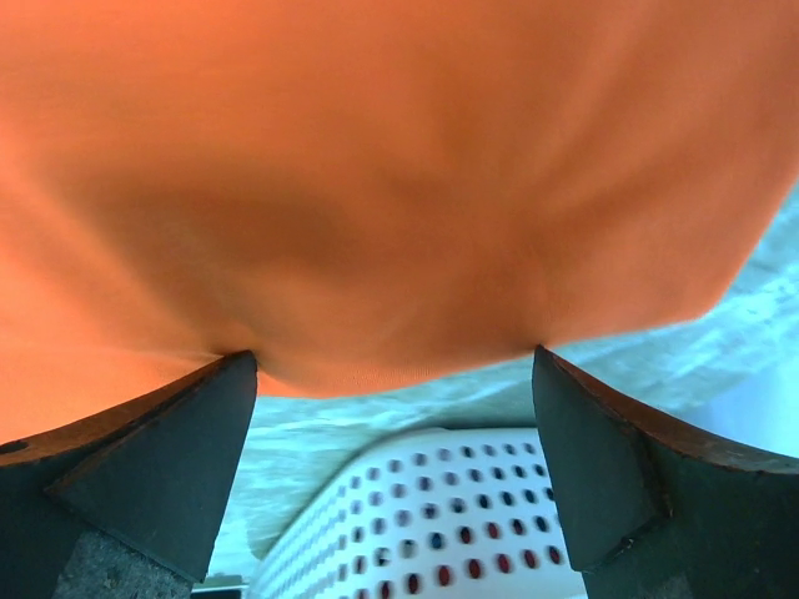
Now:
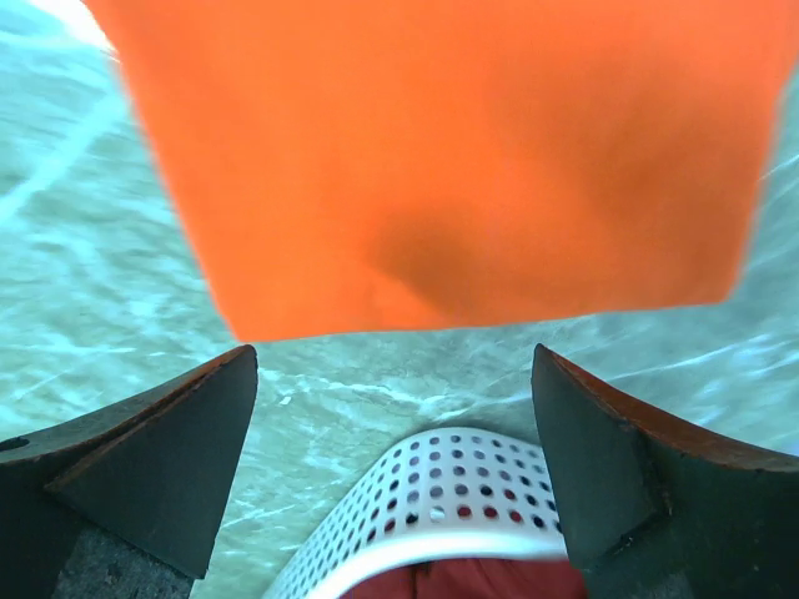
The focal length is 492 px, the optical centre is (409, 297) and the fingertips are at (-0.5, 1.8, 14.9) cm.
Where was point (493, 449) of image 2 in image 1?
[466, 462]
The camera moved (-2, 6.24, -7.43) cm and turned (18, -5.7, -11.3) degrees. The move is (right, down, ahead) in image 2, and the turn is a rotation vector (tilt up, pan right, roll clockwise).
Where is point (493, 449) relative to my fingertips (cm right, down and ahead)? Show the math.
Match in image 1: (466, 462)
Lens distortion: small
With the camera's turn undone = (466, 462) rotated by (-18, 5.7, 11.3) degrees = (474, 681)
Parallax in y = 681 - 449 = 232 px
Pixels from centre = 681 - 297 = 384 px
Depth = (focal length * move down - pixels from centre * move ahead) / parallax = (492 * 6.24 - 384 * (-7.43)) / 232 = (3070.08 - (-2853.12)) / 232 = 5923.2 / 232 = 25.5 cm
Right of the camera = (x - centre x) * depth / focal length = (493 - 409) * 25.5 / 492 = 4.4 cm
Down from the camera = (y - centre y) * depth / focal length = (449 - 297) * 25.5 / 492 = 7.9 cm
From the fingertips = (right, down, depth) - fingertips = (4.4, 7.9, 25.5) - (-0.5, 1.8, 14.9) = (4.9, 6.1, 10.6) cm
Would closing now pinch that exact spot? no
